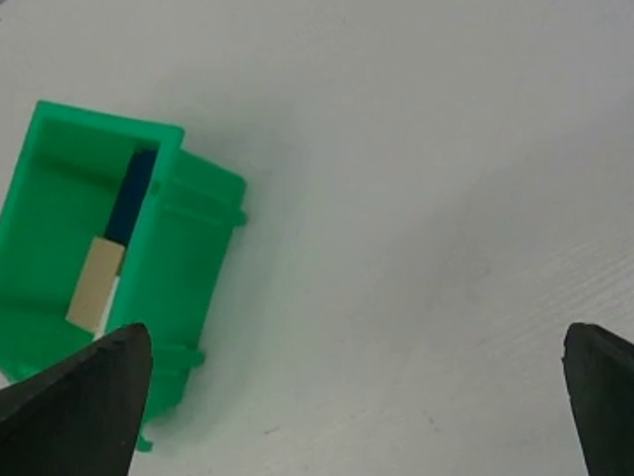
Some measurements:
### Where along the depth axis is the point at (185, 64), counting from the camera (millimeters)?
About 476 mm.

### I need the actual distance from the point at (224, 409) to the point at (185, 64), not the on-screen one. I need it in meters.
About 0.230 m.

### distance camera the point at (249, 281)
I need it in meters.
About 0.420 m.

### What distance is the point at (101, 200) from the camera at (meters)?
About 0.458 m.

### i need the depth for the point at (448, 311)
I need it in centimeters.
About 35.5 cm.

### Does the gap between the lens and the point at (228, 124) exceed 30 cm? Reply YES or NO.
YES.

